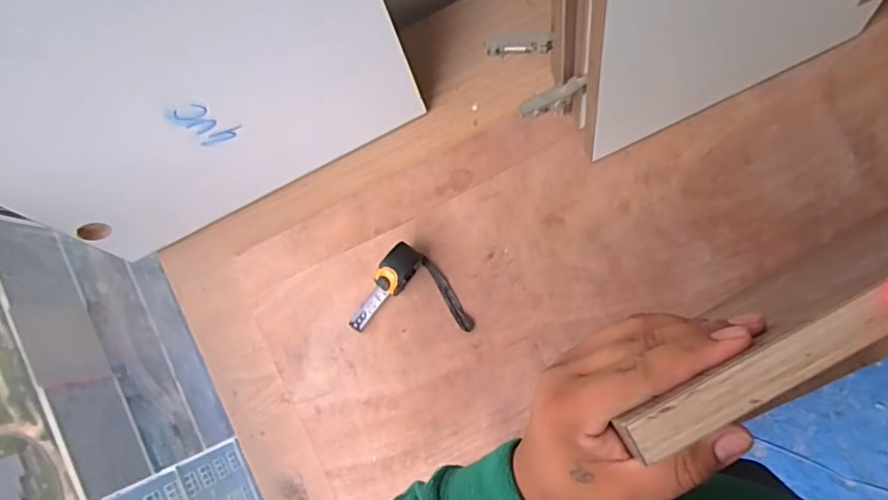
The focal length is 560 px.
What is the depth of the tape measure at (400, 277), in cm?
66.6
